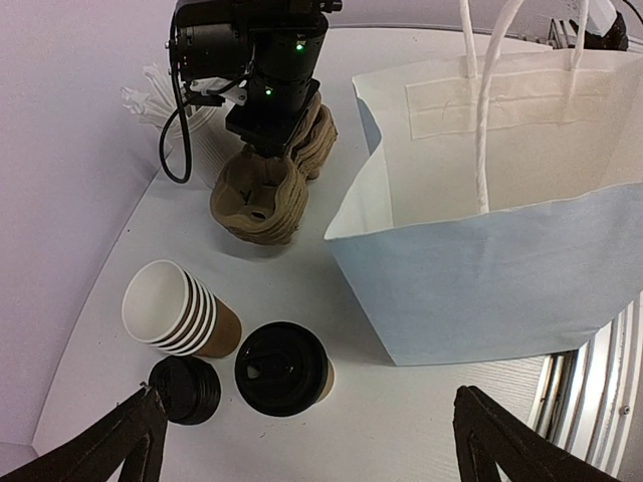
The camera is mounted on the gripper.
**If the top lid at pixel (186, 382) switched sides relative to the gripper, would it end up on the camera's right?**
yes

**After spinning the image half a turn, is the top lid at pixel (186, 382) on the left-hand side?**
no

